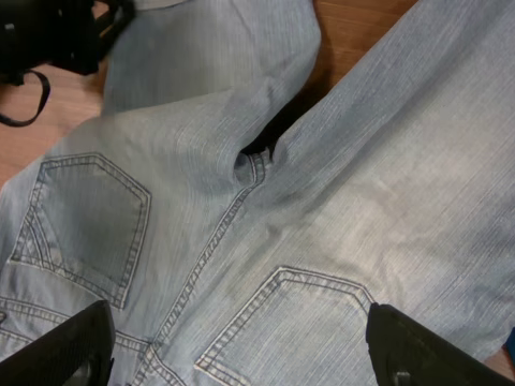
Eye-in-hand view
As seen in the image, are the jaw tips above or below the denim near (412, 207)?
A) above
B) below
B)

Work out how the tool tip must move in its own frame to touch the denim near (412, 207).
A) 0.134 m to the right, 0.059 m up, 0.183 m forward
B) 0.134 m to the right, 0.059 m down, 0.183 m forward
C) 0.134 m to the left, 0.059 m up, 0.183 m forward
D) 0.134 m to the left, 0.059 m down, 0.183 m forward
B)

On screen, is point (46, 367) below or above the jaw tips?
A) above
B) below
B)

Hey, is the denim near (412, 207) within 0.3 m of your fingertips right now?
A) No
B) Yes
B)

